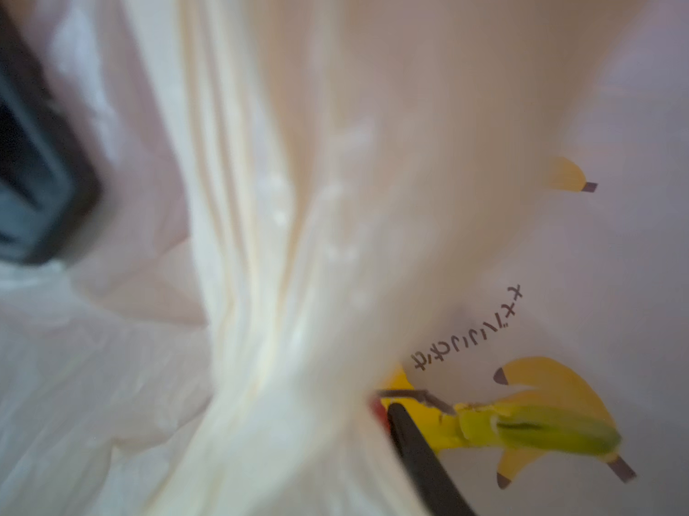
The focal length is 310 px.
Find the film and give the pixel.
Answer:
(280, 313)

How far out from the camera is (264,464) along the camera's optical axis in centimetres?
15.0

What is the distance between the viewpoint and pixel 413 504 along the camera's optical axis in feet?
0.227

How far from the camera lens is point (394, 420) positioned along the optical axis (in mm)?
84

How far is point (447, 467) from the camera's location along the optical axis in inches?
7.30

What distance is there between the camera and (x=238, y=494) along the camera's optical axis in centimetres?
6.7

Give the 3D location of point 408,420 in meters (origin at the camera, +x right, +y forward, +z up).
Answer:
(0.017, 0.085, -0.040)

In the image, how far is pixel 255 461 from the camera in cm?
8.0

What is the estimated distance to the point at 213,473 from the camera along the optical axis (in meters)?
0.169

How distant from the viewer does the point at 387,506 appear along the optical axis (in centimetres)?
9.4
